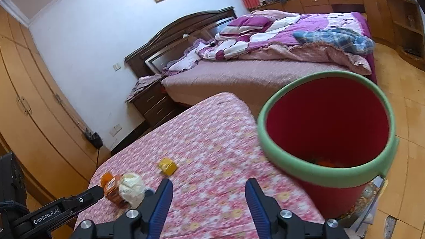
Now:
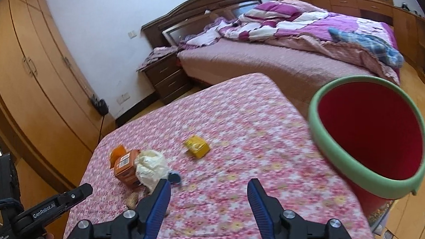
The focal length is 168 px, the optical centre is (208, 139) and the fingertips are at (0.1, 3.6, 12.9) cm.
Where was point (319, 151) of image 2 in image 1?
[264, 155]
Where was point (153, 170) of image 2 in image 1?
[131, 188]
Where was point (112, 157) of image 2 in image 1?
[102, 182]
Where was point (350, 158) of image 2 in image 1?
[293, 158]
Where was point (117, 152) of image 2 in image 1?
[106, 177]
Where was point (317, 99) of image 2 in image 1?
[269, 105]
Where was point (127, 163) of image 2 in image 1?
[113, 186]
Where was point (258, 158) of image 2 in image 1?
[213, 169]
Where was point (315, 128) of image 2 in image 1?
[261, 135]
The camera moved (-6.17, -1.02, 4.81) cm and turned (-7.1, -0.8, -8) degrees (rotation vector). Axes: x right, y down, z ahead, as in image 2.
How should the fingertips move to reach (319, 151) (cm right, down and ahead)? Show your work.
In image 1: (264, 155)
Lens distortion: too large to triangulate
Depth: about 18.4 cm
Right of the camera: about 14.5 cm
Down from the camera: about 1.6 cm
From the fingertips = (right, down, depth) - fingertips = (14.5, 1.6, 18.4) - (0.1, 3.6, 12.9) = (14.4, -2.0, 5.5) cm
Would the fingertips close on that exact spot? no
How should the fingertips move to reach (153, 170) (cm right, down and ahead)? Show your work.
In image 1: (131, 188)
Lens distortion: too large to triangulate
Depth: about 22.5 cm
Right of the camera: about -7.7 cm
Down from the camera: about 4.4 cm
From the fingertips = (right, down, depth) - fingertips = (-7.7, 4.4, 22.5) - (0.1, 3.6, 12.9) = (-7.8, 0.8, 9.6) cm
Would the fingertips close on that exact spot? no
